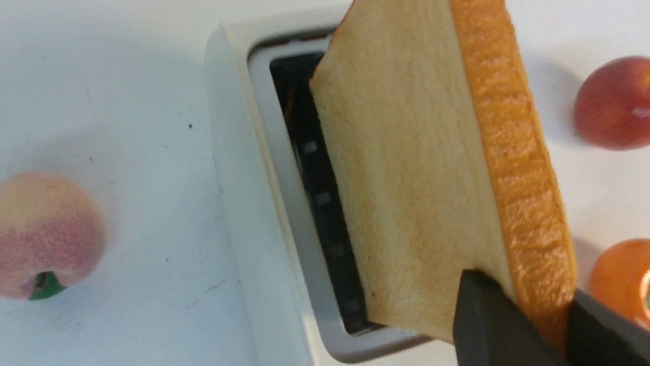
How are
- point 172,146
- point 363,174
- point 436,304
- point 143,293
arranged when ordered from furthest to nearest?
point 172,146, point 143,293, point 363,174, point 436,304

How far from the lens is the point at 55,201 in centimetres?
28.9

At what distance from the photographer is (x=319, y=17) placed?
9.45 inches

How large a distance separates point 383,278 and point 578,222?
330 millimetres

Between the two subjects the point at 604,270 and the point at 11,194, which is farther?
the point at 604,270

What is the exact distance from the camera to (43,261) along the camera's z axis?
278mm

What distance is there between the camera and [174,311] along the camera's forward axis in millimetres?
335

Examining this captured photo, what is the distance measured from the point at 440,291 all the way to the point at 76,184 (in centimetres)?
31.3

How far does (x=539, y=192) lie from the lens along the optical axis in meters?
0.098

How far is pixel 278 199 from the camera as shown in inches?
7.95

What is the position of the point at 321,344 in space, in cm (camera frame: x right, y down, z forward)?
(-0.3, 6.4, 18.8)

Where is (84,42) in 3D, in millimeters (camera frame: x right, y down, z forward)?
(-205, -123, 389)

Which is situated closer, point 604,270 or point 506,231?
point 506,231

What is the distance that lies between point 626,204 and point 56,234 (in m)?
0.485

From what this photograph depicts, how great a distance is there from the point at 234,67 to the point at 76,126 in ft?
0.696

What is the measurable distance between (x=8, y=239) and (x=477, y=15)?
0.281m

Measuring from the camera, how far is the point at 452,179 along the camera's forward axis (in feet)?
0.376

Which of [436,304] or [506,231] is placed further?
[436,304]

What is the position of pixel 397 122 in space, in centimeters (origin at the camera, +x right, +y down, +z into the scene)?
(2.1, -2.0, 14.0)

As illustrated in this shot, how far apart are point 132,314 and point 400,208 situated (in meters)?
0.256

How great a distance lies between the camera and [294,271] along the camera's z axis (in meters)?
0.195

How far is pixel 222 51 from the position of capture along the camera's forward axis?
23.0 centimetres

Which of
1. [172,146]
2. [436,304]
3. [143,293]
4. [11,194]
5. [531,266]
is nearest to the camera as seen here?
[531,266]
